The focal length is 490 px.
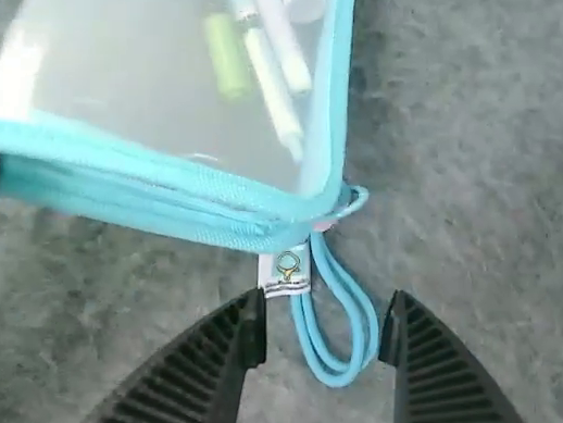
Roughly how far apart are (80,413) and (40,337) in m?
0.044

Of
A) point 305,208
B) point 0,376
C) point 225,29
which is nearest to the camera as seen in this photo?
point 305,208

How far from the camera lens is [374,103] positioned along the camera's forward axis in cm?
26.7

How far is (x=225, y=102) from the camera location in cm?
20.3

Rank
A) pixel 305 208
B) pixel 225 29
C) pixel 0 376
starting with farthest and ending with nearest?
pixel 0 376 > pixel 225 29 > pixel 305 208

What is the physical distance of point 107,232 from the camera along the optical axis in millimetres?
262

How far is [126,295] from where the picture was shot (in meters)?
0.260

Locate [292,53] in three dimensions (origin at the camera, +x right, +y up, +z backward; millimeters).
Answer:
(5, 71, -223)

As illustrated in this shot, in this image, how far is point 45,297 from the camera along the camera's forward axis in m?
0.259

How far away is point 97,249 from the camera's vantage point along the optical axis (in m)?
0.261

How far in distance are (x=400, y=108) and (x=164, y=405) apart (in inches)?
8.54

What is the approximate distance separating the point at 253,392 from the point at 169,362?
169mm

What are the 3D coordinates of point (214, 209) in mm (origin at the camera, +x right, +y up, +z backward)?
(-24, 1, -180)

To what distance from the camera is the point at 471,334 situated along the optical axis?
260 millimetres

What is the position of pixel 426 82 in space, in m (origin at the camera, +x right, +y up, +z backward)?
(0.080, 0.071, -0.268)

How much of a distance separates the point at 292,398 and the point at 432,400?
18.1 centimetres

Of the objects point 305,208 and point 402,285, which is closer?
point 305,208

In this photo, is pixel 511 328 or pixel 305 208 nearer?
pixel 305 208

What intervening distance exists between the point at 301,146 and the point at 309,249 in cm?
6.9

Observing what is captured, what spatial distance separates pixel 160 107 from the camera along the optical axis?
18.9cm

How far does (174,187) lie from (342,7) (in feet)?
0.436

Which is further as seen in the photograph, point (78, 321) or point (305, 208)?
point (78, 321)

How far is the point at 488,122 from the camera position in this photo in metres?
0.266
